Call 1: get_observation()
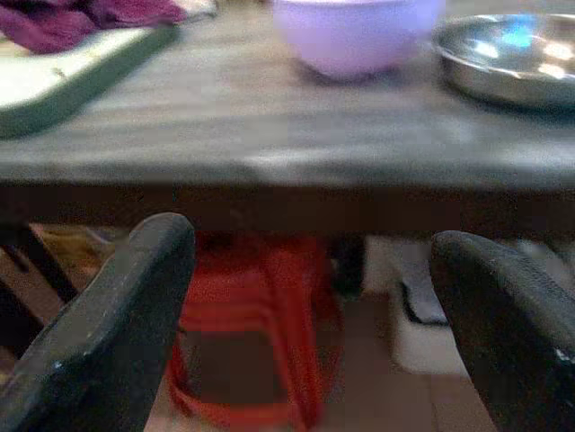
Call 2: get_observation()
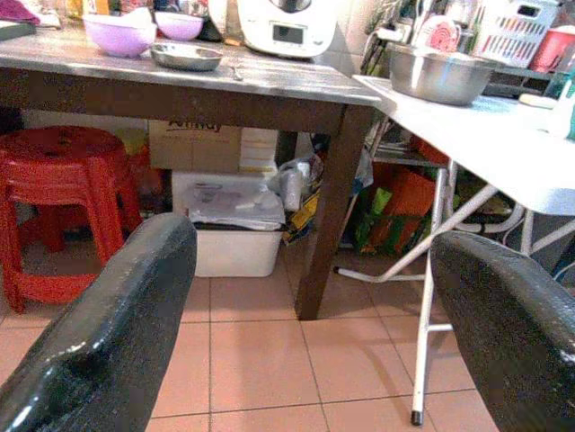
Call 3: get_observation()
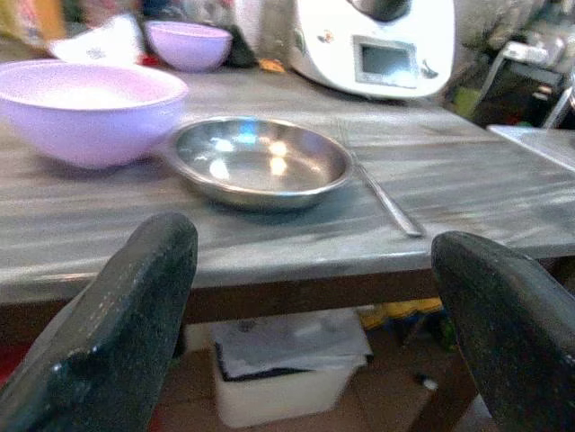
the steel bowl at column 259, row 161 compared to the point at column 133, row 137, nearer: the point at column 133, row 137
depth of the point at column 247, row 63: 72.6 cm
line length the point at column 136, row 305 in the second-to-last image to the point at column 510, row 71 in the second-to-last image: 138.6 cm
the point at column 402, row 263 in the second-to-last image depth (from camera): 109.4 cm
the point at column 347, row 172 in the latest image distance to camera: 30.7 cm
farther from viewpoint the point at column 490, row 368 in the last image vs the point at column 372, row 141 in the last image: the point at column 372, row 141 in the last image
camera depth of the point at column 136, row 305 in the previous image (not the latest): 6.4 cm
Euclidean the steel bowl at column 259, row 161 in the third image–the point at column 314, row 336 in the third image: 53.5 cm
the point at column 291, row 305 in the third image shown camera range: 27.6 cm
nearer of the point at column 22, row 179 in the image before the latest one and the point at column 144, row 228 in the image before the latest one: the point at column 144, row 228 in the image before the latest one
